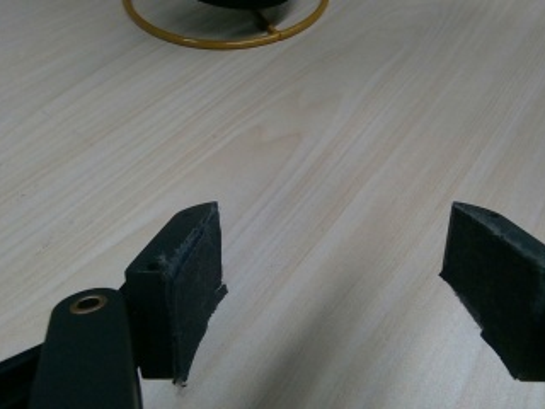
Quick one: pixel (353, 230) or pixel (268, 339), which is farther out from the camera?
Answer:
pixel (353, 230)
Find the distance between pixel (460, 217) and the camera. Use inches.
Answer:
3.6 inches
What distance separates pixel (321, 273) from the camera, in inches?
Answer:
6.6 inches
Find the distance between pixel (353, 230) and pixel (441, 80). Use inches.
Answer:
5.3 inches
